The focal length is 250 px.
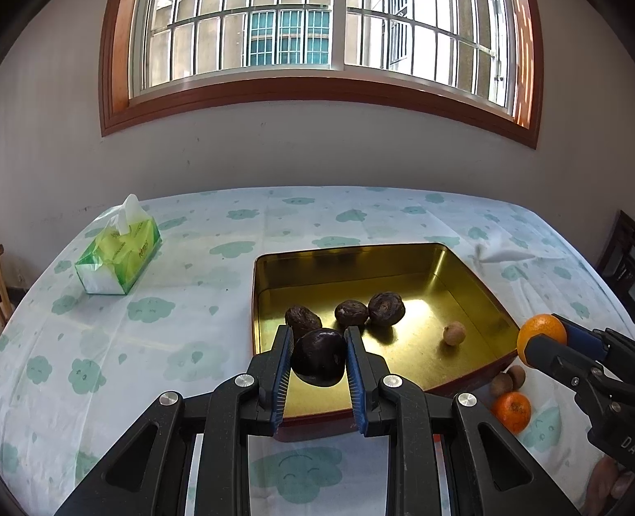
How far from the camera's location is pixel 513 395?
0.139m

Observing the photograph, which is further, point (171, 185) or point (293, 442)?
point (171, 185)

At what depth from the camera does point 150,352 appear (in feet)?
0.666

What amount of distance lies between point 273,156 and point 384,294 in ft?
1.802

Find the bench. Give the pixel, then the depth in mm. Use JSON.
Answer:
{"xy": [173, 318], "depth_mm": 244}

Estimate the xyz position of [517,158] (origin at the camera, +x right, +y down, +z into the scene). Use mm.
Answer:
(742, -380, 662)

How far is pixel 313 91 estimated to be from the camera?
0.558 metres

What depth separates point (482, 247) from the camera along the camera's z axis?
0.396 meters

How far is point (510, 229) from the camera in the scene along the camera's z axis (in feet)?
1.583

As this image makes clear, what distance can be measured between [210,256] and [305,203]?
0.783 ft

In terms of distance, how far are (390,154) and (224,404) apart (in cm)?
73.5

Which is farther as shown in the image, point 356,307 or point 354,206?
point 354,206

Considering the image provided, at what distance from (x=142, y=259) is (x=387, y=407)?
1.207ft

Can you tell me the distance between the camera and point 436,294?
0.291m

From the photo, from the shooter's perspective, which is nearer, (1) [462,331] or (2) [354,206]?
(1) [462,331]

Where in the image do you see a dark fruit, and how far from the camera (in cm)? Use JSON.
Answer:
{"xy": [320, 357], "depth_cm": 10.4}

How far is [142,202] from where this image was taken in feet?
1.726

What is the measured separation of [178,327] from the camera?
234mm

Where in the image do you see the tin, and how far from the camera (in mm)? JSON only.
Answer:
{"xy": [471, 277], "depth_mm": 246}

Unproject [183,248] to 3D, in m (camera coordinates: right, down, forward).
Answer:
(-0.214, -0.016, 0.363)
